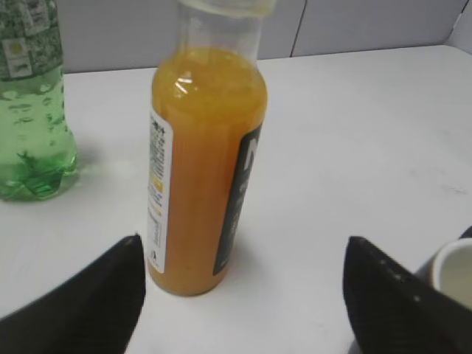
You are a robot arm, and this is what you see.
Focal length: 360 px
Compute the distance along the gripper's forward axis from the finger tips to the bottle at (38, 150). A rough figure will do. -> ~137 millimeters
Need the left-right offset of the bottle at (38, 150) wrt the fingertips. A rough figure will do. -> left: 140 millimeters
